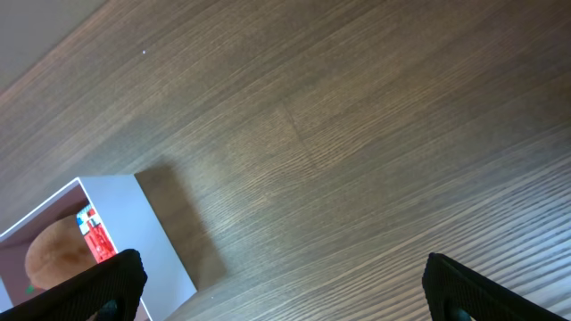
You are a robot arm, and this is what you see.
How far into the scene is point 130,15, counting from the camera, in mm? Estimated at 423 millimeters.
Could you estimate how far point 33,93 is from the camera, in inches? It's 18.0 inches away.
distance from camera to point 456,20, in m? Around 0.334 meters.
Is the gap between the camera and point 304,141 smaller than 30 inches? Yep
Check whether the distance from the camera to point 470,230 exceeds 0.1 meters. Yep
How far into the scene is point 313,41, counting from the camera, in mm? 367 millimeters from the camera.
